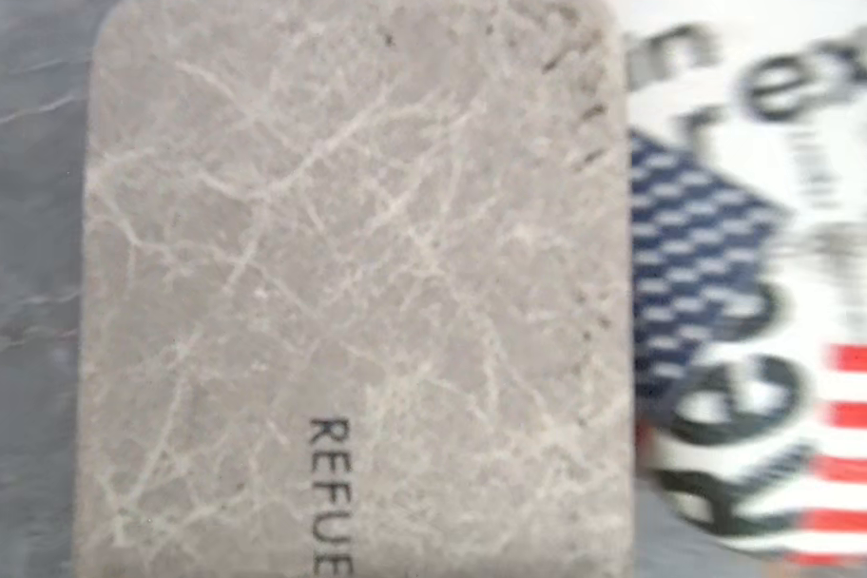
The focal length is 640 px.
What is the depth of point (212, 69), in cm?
7.8
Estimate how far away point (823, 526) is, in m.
0.099
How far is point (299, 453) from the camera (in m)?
0.074
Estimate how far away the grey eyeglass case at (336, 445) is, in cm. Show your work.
Actual span ≈ 6.4 cm
Edge pixels: (77, 445), (630, 445)
Span in pixels = 630 − 77 = 553 px
Depth = focal length × actual span ÷ span in pixels = 640 × 6.4 ÷ 553 = 7.4 cm
